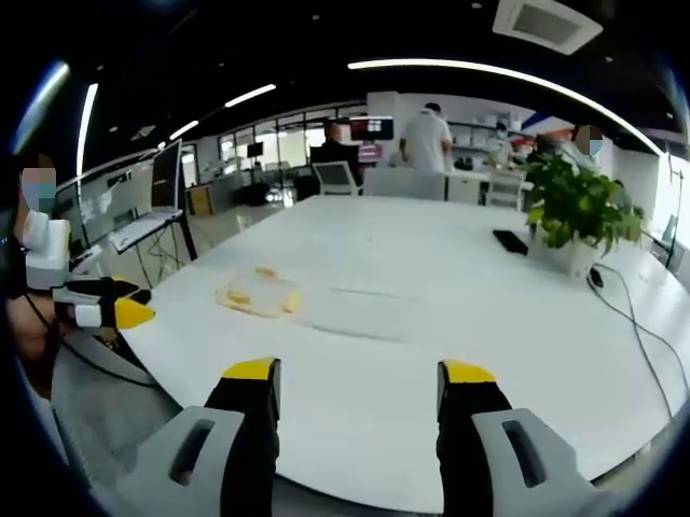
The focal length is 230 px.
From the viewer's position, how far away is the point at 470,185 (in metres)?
2.565

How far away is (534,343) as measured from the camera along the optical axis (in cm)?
26.6

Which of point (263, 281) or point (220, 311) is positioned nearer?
point (220, 311)

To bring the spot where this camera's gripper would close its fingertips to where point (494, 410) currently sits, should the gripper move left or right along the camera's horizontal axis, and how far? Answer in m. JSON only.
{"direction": "right", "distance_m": 0.038}

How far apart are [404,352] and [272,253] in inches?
17.64

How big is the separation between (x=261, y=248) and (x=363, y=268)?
32.8 centimetres

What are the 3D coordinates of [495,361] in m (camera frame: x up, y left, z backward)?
(-0.139, -0.197, -0.255)

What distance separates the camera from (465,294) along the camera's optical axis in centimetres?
39.9

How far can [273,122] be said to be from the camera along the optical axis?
5.181m

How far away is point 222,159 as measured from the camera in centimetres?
511.2

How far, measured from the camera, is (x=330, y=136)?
230.7 cm

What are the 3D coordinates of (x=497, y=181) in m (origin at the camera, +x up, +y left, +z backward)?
(1.047, -1.840, -2.404)

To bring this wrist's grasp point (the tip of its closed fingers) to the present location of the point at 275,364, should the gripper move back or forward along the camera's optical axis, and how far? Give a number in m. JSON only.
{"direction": "back", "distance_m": 0.034}

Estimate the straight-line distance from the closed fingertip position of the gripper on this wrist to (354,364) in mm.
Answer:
173

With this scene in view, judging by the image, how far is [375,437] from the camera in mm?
187

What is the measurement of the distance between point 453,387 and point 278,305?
0.362 metres

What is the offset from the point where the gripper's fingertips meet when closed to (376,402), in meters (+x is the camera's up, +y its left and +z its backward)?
(-0.106, -0.014, -0.100)

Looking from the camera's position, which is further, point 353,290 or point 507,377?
point 353,290

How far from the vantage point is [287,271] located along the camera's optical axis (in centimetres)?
50.2

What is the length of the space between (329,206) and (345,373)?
876 mm

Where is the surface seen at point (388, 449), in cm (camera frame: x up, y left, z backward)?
(-19.0, -3.4, -17.3)

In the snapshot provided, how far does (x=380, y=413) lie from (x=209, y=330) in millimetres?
310

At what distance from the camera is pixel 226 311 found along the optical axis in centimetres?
37.6

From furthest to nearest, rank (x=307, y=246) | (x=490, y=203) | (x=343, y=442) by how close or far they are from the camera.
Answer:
(x=490, y=203), (x=307, y=246), (x=343, y=442)

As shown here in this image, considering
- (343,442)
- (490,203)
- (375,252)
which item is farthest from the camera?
(490,203)

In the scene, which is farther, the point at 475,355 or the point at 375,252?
the point at 375,252

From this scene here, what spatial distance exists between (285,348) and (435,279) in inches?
12.48
